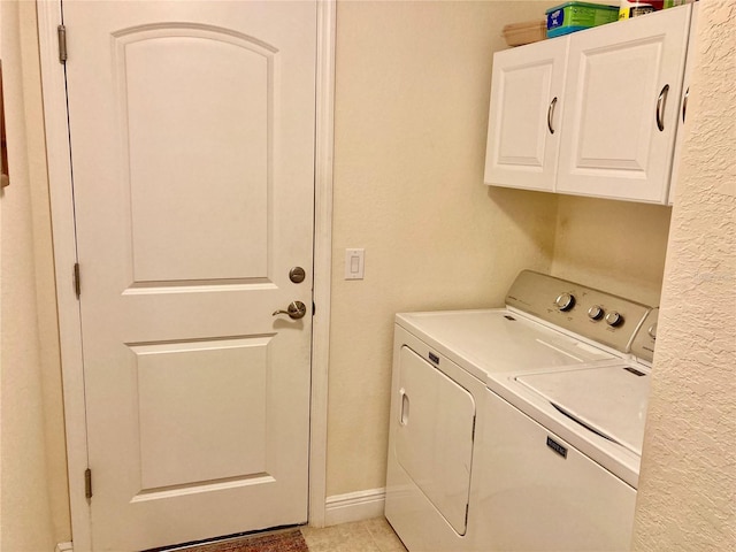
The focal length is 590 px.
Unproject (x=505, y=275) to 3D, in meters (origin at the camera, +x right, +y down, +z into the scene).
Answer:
(0.59, 0.00, 2.56)

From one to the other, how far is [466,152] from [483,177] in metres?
0.13

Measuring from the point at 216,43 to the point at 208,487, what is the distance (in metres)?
1.64

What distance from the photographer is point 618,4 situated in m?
2.13

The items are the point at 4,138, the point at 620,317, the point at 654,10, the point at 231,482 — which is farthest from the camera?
the point at 231,482

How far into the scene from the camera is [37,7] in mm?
1805

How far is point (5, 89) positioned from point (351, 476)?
1.87 meters

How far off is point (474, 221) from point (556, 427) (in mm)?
1184

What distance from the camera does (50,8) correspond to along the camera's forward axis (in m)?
1.81

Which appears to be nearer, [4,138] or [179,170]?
[4,138]

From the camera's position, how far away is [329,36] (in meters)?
2.10

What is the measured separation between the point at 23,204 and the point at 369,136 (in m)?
1.18

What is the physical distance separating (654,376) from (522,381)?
97 cm

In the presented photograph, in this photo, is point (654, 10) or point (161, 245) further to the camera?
point (161, 245)

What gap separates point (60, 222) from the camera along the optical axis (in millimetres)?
1944

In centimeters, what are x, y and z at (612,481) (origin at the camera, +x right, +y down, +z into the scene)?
(53, 44, 128)

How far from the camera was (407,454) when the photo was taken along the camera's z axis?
230 centimetres

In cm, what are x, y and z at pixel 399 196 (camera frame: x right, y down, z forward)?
(12, -31, 234)

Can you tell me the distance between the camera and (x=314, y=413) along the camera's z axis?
7.82ft

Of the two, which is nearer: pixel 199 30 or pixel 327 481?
pixel 199 30

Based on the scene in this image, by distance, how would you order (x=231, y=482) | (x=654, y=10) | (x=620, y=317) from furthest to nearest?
(x=231, y=482) > (x=620, y=317) > (x=654, y=10)

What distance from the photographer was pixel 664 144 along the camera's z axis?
153cm

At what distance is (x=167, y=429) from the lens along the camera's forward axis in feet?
7.24
